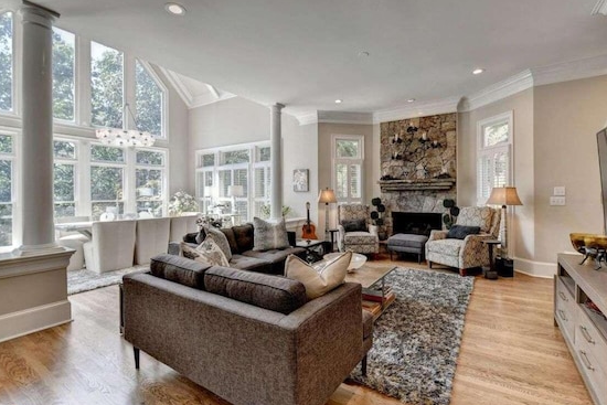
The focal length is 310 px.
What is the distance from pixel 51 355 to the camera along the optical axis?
97.7 inches

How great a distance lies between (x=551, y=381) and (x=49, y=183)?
4.48 meters

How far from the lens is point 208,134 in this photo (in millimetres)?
8799

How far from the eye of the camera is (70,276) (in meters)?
4.73

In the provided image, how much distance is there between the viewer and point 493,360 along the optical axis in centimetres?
236

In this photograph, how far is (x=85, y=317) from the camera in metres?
3.24

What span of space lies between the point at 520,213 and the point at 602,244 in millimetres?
2627

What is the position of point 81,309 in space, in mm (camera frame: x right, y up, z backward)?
(-2456, -1178, -3452)

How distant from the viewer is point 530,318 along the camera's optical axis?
3.08 metres

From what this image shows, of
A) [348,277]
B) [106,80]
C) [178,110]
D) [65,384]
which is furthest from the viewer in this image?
[178,110]

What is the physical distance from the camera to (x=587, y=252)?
7.82 feet

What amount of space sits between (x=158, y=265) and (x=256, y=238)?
229 cm

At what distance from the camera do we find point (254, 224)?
4.56 m

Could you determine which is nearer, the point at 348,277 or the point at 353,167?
the point at 348,277

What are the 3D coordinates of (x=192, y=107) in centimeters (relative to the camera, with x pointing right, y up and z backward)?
(-334, 288, -919)

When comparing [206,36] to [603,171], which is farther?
[206,36]

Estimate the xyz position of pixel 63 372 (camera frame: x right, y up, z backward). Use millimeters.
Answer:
(-1722, -1217, -2258)

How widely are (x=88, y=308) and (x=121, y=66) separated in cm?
679

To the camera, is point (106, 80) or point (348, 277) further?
point (106, 80)

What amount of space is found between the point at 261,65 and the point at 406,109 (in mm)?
3430

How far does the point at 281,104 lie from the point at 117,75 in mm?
4955

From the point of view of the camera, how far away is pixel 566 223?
13.9 feet

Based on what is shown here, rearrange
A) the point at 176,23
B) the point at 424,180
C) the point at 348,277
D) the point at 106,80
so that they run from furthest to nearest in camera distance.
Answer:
1. the point at 106,80
2. the point at 424,180
3. the point at 348,277
4. the point at 176,23
